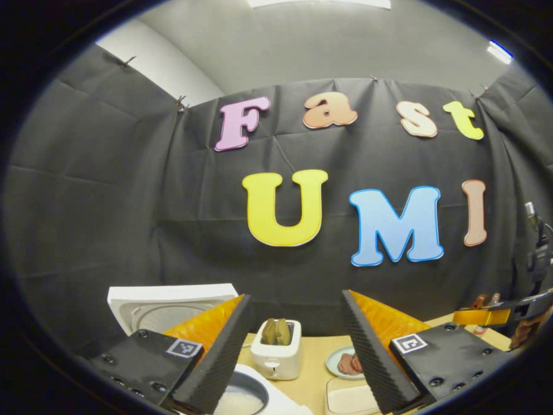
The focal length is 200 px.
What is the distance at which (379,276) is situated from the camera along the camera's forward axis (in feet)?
2.026

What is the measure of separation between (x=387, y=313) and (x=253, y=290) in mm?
744

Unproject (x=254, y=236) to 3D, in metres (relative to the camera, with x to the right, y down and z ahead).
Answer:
(-0.091, 0.132, 0.782)

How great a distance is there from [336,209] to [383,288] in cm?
39.7

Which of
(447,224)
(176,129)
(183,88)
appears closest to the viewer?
(447,224)

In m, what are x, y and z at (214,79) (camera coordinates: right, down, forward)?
(-0.834, -1.836, 1.900)

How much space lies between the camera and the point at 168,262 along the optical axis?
86.9 centimetres

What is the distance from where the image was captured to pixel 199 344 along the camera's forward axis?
0.234 feet

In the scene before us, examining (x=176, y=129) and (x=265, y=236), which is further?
(x=176, y=129)

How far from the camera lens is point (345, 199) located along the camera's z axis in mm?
701

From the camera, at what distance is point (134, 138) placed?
0.745m

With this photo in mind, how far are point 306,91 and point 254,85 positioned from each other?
1712 millimetres

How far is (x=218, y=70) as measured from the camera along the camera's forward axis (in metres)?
1.726

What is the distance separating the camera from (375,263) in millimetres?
624

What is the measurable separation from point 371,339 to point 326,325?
0.774 metres

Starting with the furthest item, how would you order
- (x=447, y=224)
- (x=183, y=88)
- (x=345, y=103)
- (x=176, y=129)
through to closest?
(x=183, y=88)
(x=176, y=129)
(x=345, y=103)
(x=447, y=224)

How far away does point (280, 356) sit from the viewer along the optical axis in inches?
14.87

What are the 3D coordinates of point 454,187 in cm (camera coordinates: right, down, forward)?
(69.1, -9.8, 52.7)

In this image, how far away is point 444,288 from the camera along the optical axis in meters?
0.498

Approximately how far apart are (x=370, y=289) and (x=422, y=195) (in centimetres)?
45.6

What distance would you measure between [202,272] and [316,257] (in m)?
0.528

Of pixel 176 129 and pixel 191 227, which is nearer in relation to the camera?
pixel 191 227
